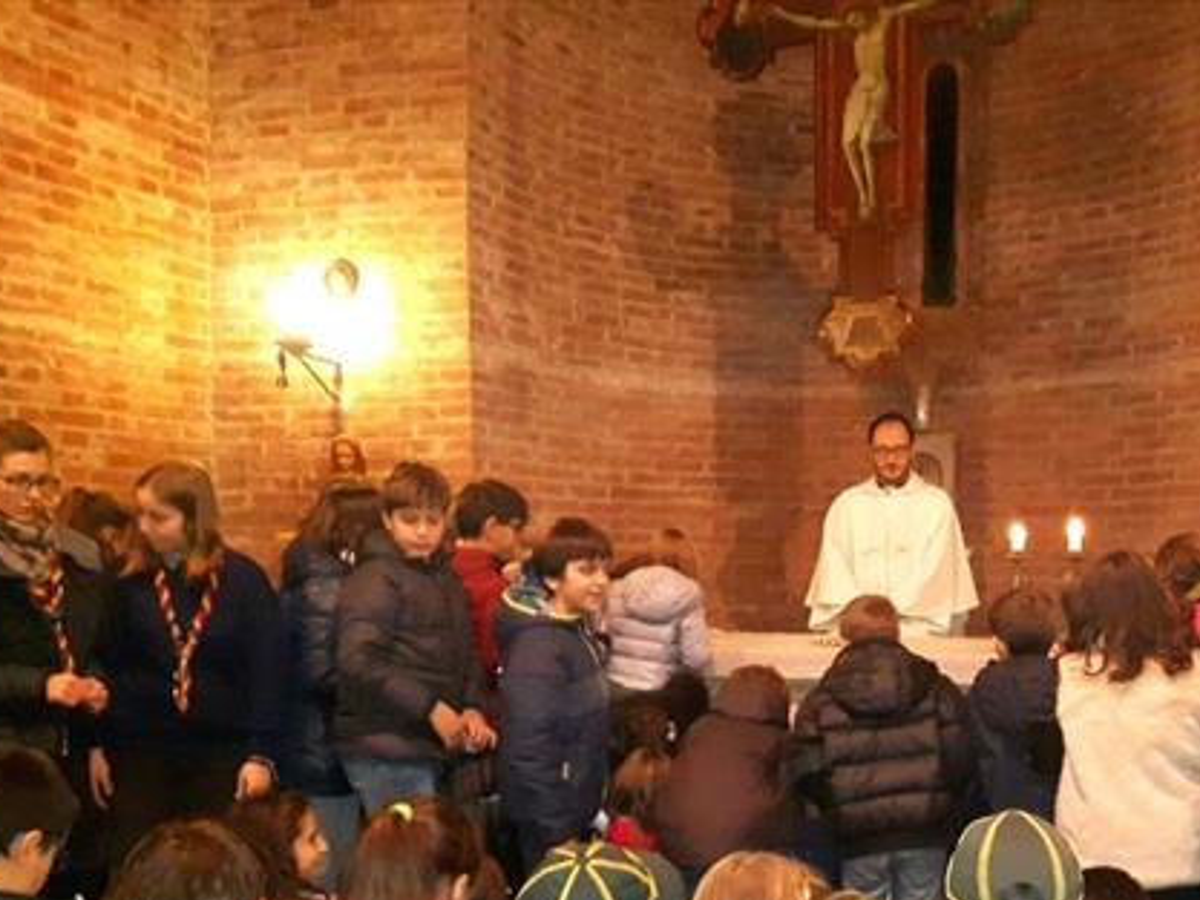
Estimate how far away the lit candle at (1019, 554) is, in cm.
800.0
